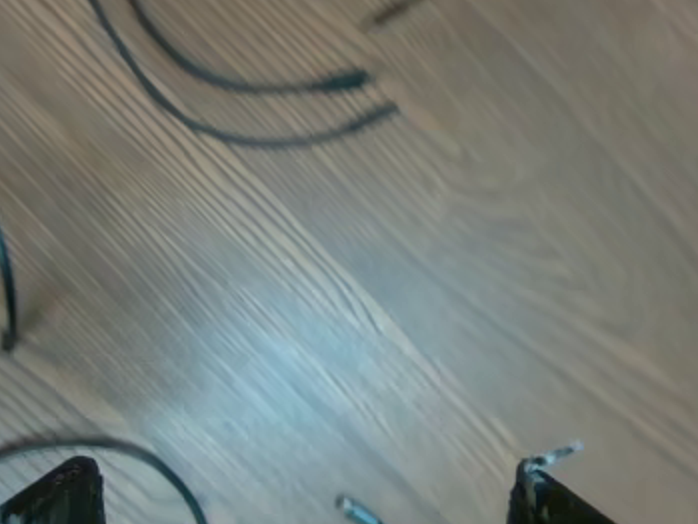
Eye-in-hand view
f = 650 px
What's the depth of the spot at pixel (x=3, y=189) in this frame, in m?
~0.365m
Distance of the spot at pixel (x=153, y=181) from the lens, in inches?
~15.4in
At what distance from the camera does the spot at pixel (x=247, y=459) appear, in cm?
~39.6cm
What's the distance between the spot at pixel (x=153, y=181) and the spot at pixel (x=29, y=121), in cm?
~7.9cm
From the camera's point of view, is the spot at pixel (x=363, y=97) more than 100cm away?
no
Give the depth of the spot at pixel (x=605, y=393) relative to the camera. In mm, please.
~480mm
